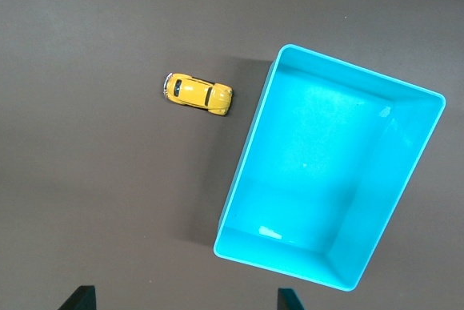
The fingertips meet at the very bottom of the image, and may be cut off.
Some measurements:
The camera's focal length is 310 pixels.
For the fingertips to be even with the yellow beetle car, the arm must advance 35 cm.
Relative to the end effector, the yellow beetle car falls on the left.
